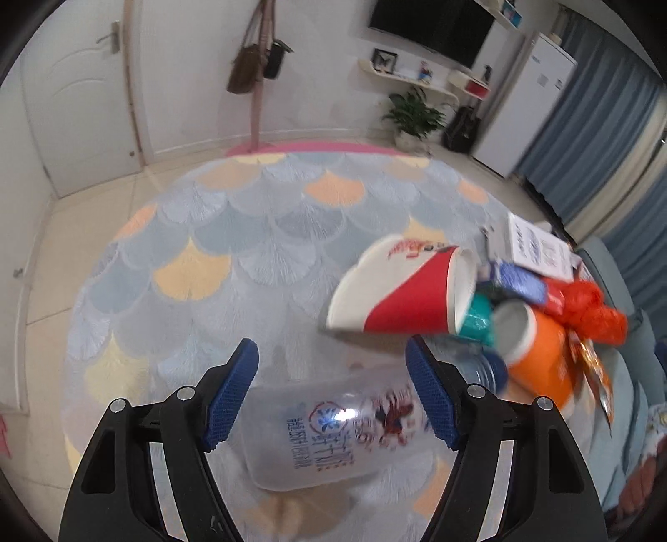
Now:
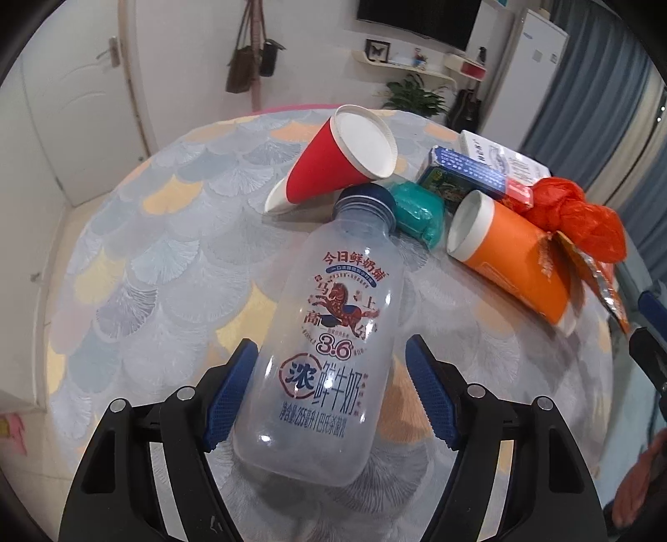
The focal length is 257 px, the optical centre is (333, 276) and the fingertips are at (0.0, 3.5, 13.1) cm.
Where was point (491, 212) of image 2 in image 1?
[534, 329]
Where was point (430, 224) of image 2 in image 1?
[486, 332]
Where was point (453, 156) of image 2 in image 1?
[511, 271]
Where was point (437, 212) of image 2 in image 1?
[487, 317]
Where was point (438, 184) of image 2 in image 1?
[490, 290]
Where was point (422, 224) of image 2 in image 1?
[480, 333]
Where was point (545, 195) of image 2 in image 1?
[573, 301]
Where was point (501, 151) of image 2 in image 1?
[535, 234]
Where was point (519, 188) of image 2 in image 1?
[555, 296]
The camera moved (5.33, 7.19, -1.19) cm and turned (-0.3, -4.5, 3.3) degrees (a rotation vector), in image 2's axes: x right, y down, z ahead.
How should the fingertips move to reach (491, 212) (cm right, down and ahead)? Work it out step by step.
Match in image 1: (534, 329)
Lens distortion: too large to triangulate
Depth by eye ≈ 13.7 cm
Right of the camera ≈ 10.0 cm
Down from the camera ≈ -4.1 cm
From the fingertips = (right, down, depth) - fingertips = (10.0, -4.1, 13.7) - (0.0, 3.5, 13.1) = (10.0, -7.6, 0.6) cm
Between the fingers? no
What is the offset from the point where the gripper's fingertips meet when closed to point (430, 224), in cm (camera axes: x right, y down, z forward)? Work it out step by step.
Match in image 1: (486, 332)
Lens distortion: too large to triangulate
Depth by eye ≈ 16.6 cm
Right of the camera ≈ 6.6 cm
Down from the camera ≈ -3.6 cm
From the fingertips = (right, down, depth) - fingertips = (6.6, -3.6, 16.6) - (0.0, 3.5, 13.1) = (6.6, -7.1, 3.5) cm
Between the fingers? no
